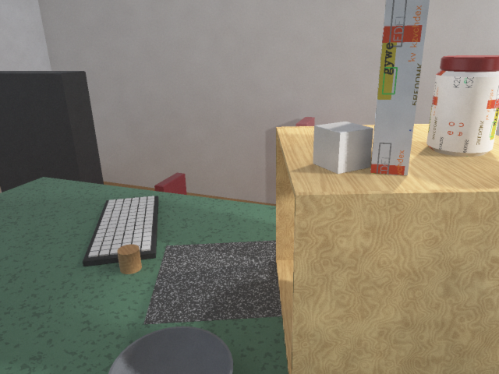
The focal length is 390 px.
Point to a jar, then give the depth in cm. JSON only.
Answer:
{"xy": [465, 106], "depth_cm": 42.1}

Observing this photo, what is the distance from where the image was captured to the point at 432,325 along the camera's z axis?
0.389m

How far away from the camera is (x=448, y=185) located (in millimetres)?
356

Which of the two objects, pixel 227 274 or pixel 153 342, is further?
pixel 227 274

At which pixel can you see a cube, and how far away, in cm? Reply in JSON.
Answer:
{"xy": [342, 146], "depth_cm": 38.6}

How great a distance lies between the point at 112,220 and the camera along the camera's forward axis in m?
0.857

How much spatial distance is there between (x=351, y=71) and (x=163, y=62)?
156.8 cm

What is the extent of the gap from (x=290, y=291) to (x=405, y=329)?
0.789ft

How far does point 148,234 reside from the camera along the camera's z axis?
2.592ft

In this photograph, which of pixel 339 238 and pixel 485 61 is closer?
pixel 339 238

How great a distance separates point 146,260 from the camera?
2.379ft

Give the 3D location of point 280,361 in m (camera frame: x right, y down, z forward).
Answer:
(0.039, 0.220, 0.488)

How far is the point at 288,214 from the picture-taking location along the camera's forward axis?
26.38 inches

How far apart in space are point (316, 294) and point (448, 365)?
6.66 inches

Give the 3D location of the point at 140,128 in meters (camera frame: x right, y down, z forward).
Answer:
(-1.013, -0.541, 3.595)

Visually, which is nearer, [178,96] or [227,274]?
[227,274]

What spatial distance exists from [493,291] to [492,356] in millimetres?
82

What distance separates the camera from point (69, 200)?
3.348ft

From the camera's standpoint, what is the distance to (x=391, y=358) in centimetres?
40.4
